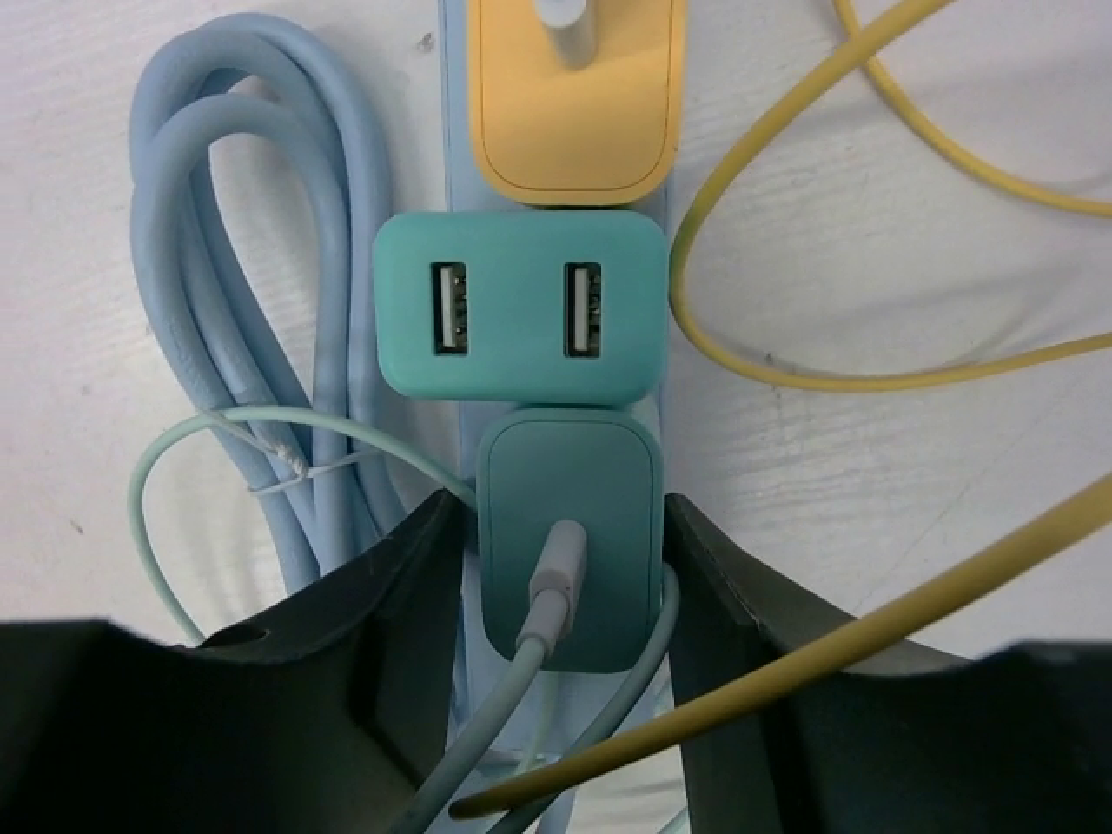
Between the light blue power strip and the lighter teal adapter at (499, 304), the more distant from the lens is the light blue power strip.
The real-world length of the lighter teal adapter at (499, 304) comes to approximately 4.1 centimeters.
The yellow adapter at (569, 131) has a depth from the camera of 8.7 centimeters.
The breadth of the lighter teal adapter at (499, 304) is about 2.6 centimeters.
